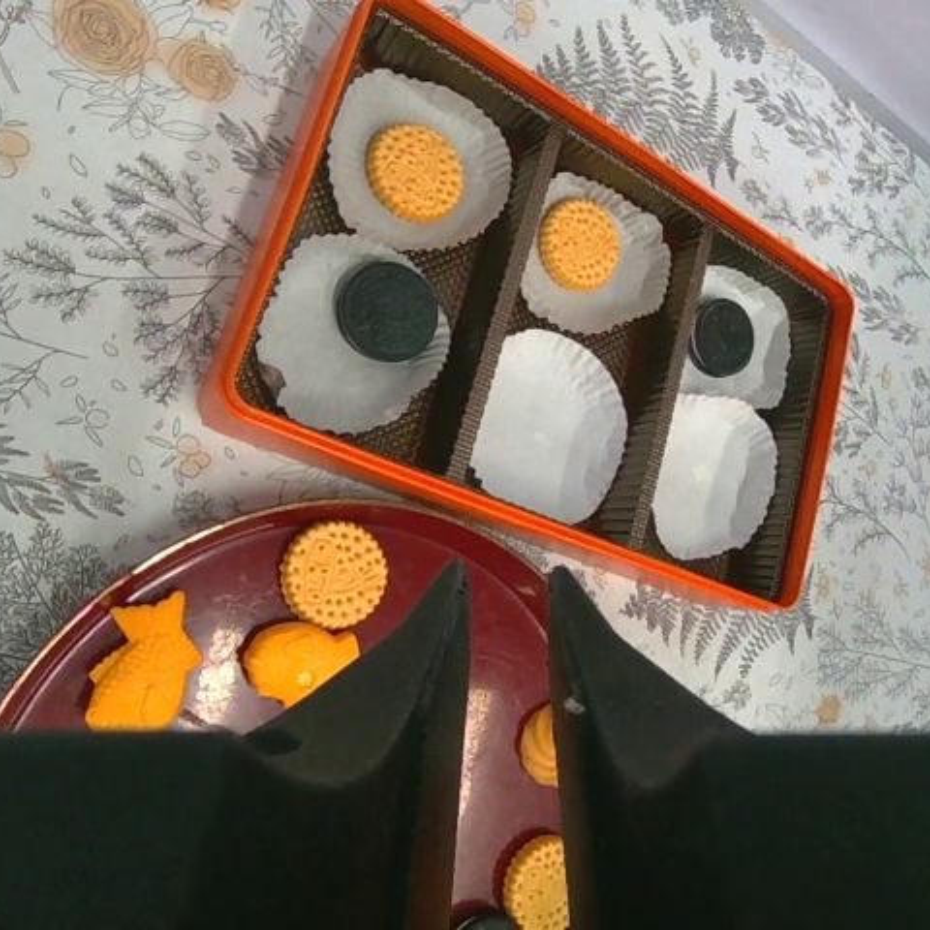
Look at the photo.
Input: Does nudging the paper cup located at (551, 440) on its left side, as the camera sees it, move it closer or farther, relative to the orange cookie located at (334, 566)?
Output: farther
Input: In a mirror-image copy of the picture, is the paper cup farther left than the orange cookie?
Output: yes
